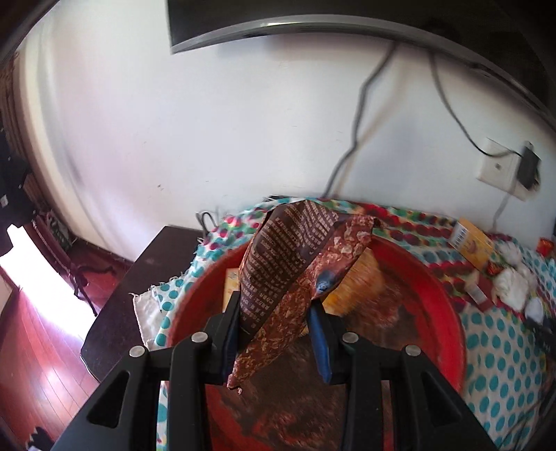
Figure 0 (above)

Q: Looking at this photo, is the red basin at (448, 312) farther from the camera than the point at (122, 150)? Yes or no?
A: no
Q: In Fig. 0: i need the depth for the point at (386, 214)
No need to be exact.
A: roughly 35 cm
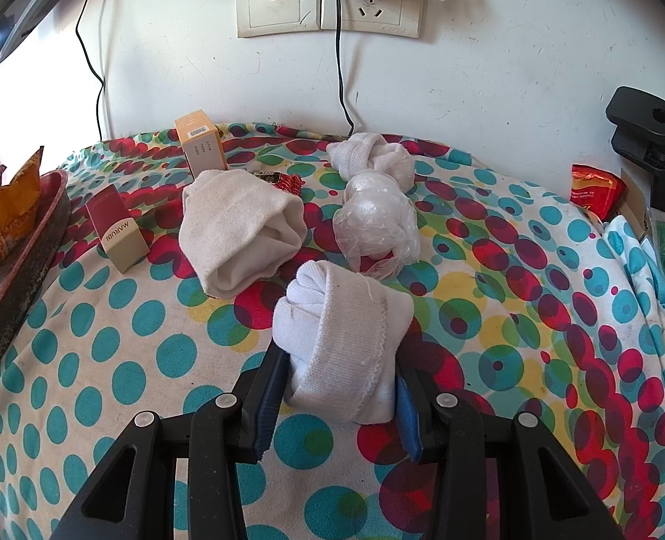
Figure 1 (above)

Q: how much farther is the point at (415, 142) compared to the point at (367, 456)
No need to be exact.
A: roughly 15 cm
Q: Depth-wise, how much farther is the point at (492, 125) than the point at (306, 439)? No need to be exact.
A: roughly 11 cm
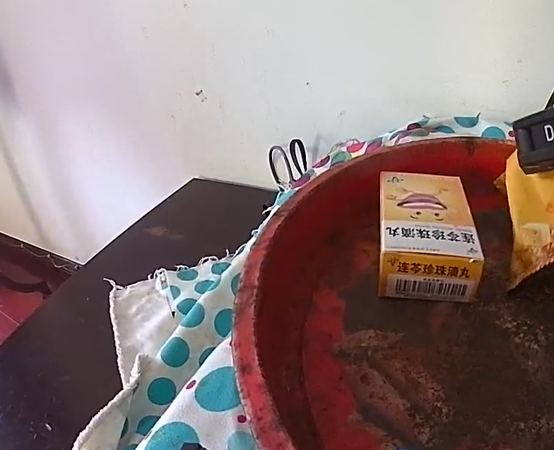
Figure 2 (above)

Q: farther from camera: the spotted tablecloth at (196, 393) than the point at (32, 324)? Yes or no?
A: no
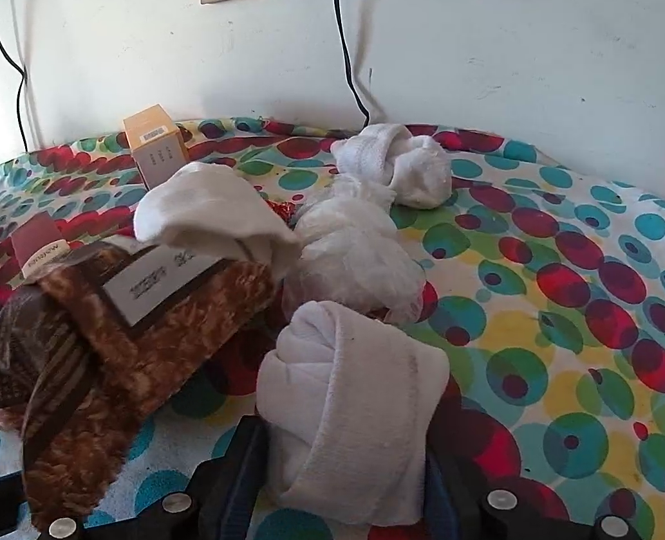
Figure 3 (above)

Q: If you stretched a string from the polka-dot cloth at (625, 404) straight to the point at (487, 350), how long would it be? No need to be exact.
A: roughly 6 cm
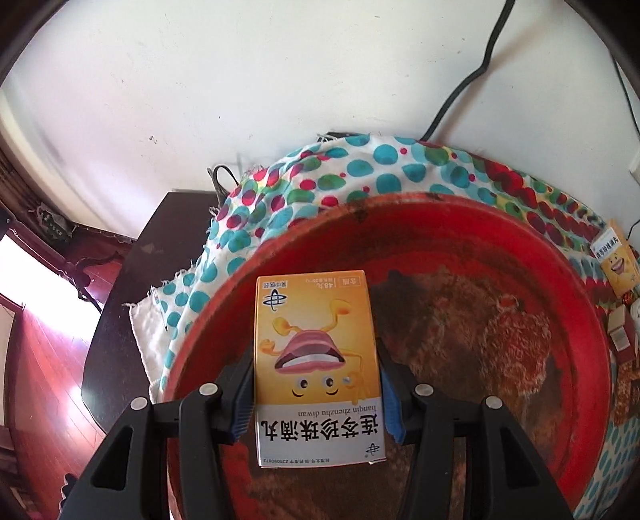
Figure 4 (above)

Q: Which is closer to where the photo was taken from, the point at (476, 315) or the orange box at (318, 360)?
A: the orange box at (318, 360)
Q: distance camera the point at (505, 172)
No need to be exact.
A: roughly 19 cm
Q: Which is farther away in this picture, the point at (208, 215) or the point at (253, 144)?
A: the point at (208, 215)
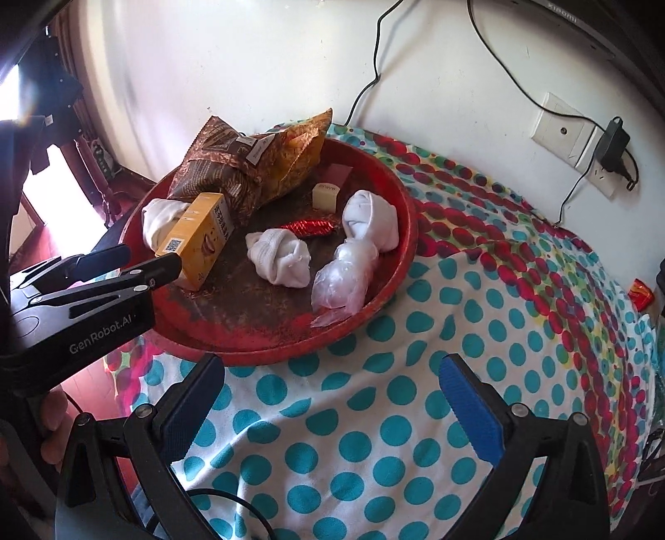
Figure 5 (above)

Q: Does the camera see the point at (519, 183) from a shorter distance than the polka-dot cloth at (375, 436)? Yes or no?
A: no
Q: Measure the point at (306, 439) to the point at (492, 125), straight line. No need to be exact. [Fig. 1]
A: roughly 28 cm
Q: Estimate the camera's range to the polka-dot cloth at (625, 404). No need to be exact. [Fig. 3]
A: roughly 12 cm
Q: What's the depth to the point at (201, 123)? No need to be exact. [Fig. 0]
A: roughly 36 cm
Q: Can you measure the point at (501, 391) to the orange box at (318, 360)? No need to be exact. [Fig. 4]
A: roughly 14 cm
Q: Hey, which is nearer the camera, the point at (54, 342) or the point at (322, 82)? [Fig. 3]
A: the point at (54, 342)
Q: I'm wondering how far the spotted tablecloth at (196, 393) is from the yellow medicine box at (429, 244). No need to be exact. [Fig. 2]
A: roughly 13 cm
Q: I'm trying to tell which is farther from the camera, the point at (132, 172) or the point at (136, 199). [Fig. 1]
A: the point at (132, 172)
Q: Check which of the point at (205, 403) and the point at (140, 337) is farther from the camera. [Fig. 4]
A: the point at (140, 337)
